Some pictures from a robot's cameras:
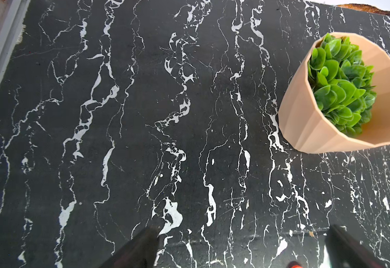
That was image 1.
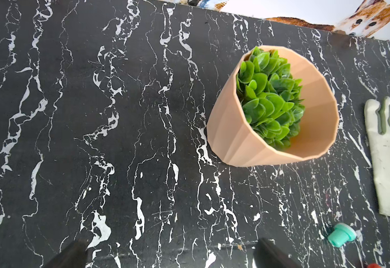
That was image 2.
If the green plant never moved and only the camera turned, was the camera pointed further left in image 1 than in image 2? yes
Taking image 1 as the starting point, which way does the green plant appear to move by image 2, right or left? left
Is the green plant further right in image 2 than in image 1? no
